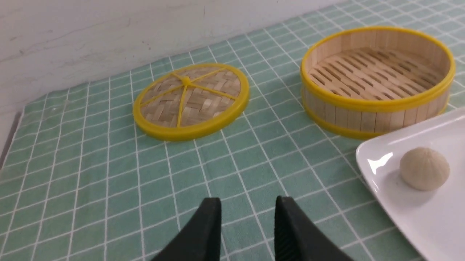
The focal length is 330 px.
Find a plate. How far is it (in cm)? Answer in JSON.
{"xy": [427, 213], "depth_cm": 37.8}
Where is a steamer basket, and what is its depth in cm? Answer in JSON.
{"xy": [378, 70], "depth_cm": 55.5}
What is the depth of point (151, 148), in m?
0.560
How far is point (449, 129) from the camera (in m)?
0.465
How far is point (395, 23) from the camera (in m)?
0.749
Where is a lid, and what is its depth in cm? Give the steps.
Location: (193, 102)
Edge pixels: (134, 120), (248, 85)
Span in pixels = √((248 − 134)² + (120 − 85)²) = 119 px
Real span ≈ 21.7 cm
Depth = focal length × real span / span in pixels = 330 × 21.7 / 119 = 60.2 cm
